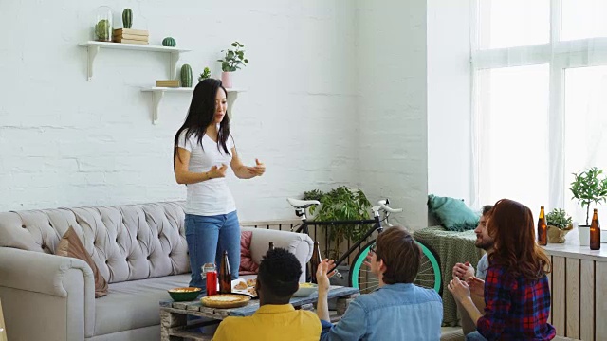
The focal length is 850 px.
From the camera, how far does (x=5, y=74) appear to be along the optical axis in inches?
192

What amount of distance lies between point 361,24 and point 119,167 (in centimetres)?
230

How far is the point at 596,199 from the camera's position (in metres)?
5.16

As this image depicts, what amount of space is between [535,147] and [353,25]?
1714 mm

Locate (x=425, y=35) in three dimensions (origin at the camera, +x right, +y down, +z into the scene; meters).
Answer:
(0.86, -0.96, 6.02)

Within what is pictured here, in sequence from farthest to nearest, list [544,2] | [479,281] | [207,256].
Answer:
[544,2]
[207,256]
[479,281]

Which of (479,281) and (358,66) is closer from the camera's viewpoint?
(479,281)

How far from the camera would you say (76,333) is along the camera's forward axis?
4082mm

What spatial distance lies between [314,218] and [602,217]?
2.03 m

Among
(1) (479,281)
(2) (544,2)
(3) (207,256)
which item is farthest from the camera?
(2) (544,2)

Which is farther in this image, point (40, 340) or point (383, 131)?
point (383, 131)

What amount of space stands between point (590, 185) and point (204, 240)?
242cm

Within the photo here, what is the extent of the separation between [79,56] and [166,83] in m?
0.56

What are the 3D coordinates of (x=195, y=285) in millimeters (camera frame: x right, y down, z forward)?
(-534, 571, 4223)

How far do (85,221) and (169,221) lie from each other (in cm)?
56

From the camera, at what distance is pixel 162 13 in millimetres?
5504

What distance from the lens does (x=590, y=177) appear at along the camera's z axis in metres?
5.14

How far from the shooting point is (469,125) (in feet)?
20.6

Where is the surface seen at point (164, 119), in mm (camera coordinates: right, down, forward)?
(-905, -330, 5547)

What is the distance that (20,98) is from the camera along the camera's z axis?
4.94m

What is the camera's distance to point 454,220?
584cm

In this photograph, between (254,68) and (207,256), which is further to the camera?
(254,68)

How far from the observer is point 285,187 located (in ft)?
20.3
